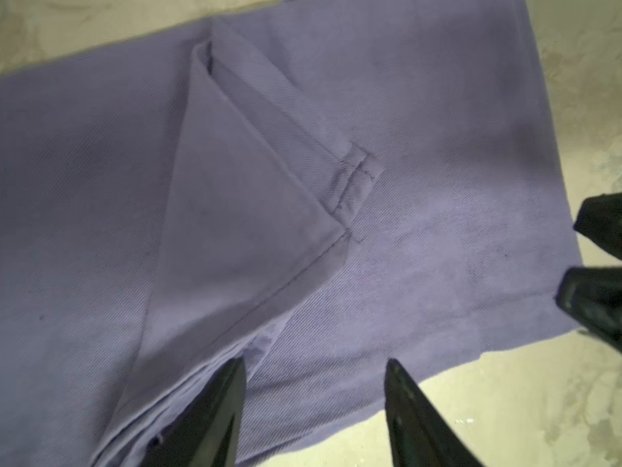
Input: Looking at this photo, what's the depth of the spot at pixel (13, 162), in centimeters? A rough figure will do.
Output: Roughly 15cm.
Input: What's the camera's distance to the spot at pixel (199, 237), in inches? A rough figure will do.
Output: Roughly 6in.
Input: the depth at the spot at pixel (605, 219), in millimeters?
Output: Roughly 118mm.
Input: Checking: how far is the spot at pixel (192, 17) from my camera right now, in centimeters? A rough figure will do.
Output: Roughly 15cm.
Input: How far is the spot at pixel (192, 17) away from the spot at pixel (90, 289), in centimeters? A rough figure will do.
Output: Roughly 16cm.
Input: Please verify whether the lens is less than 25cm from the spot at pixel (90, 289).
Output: Yes.
